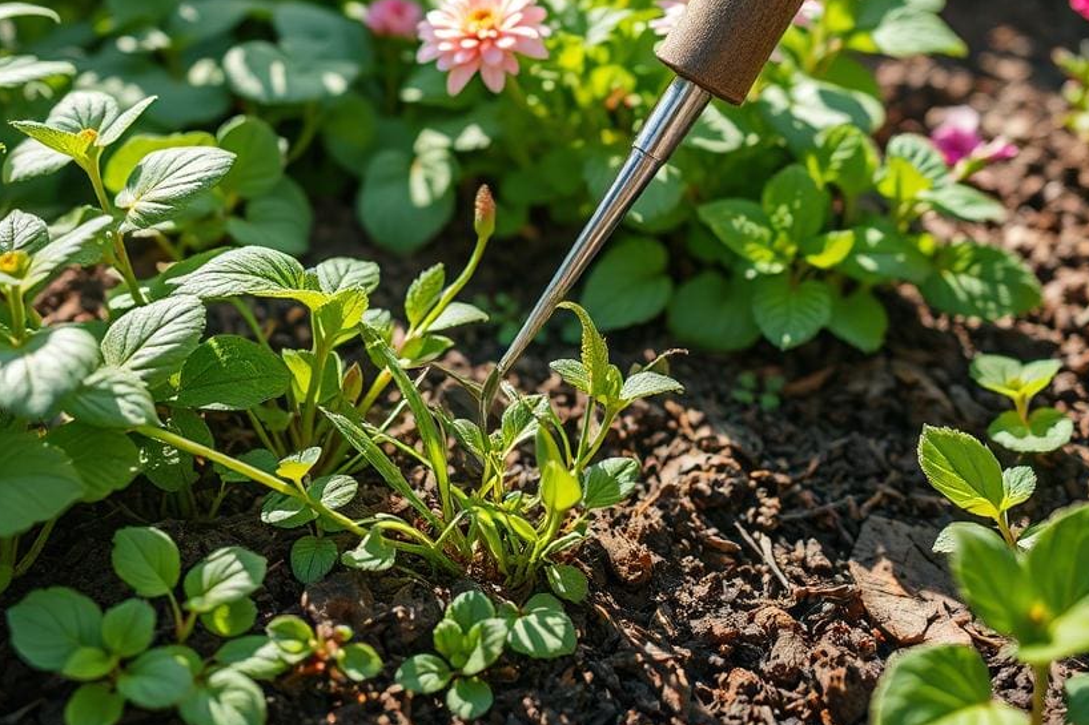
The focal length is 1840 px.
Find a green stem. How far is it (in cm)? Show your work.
Position in the image: (249, 475)
Edge pixels: (143, 427), (366, 531)
Size in the image = √((366 - 143)² + (531 - 427)²) = 246 px
Actual size ≈ 8.7 cm
Distance = focal length × actual size / size in the image = 1840 × 8.7 / 246 = 65.1 cm
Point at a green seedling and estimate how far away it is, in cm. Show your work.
Position in the image: (483, 648)
Edge pixels: (404, 688), (562, 608)
Size in the image = √((562 - 404)² + (688 - 608)²) = 177 px
Actual size ≈ 6.3 cm
Distance = focal length × actual size / size in the image = 1840 × 6.3 / 177 = 65.5 cm
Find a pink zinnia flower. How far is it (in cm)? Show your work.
Position in the image: (483, 35)
Edge pixels: (417, 56), (545, 15)
Size in the image = √((545 - 417)² + (56 - 15)²) = 134 px
Actual size ≈ 5.6 cm
Distance = focal length × actual size / size in the image = 1840 × 5.6 / 134 = 76.9 cm
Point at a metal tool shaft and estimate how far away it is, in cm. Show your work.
Position in the image: (613, 206)
Edge pixels: (490, 390), (695, 87)
Size in the image = √((695 - 490)² + (390 - 87)²) = 366 px
Actual size ≈ 13.7 cm
Distance = focal length × actual size / size in the image = 1840 × 13.7 / 366 = 68.9 cm
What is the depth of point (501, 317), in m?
0.85
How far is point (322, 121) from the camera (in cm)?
92.4
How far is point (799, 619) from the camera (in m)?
0.71
